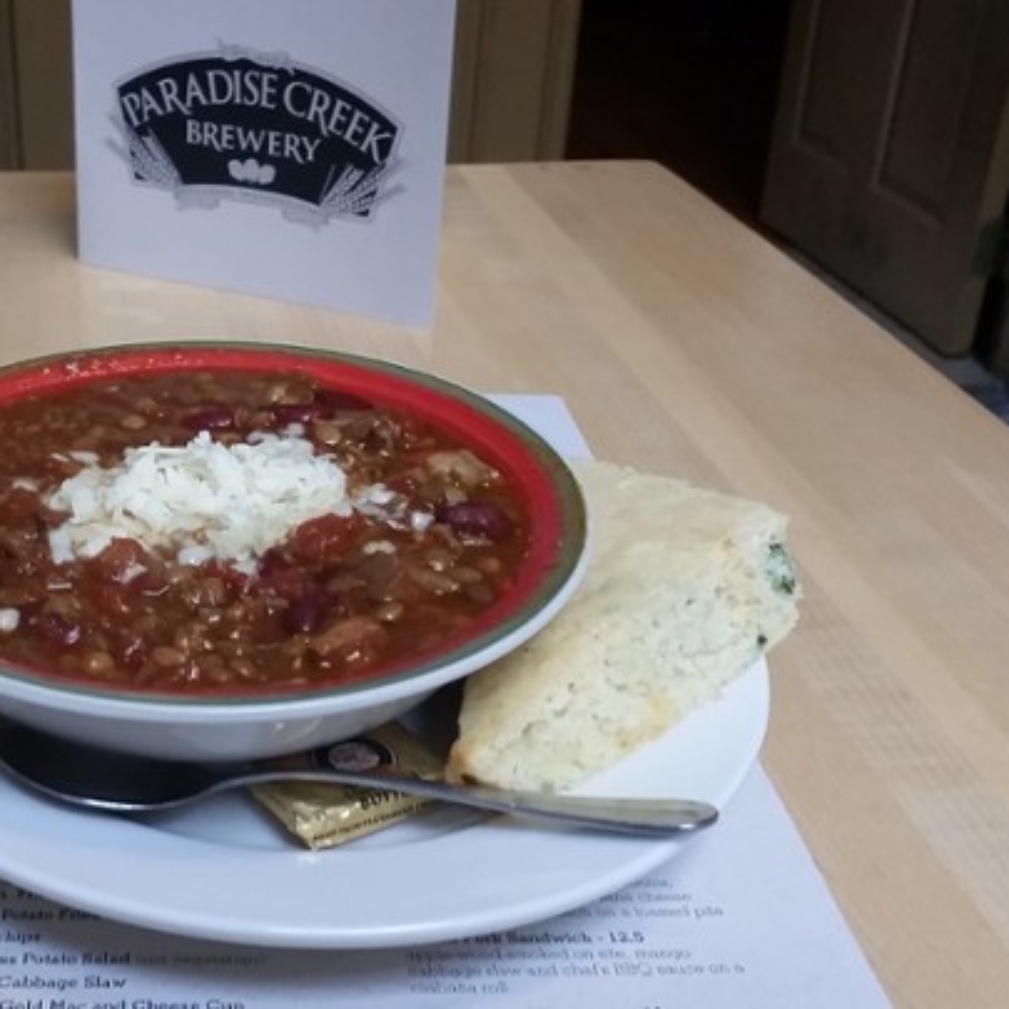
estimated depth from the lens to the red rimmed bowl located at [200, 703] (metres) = 0.465
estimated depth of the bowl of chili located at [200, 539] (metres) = 0.539
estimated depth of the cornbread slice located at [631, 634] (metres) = 0.514
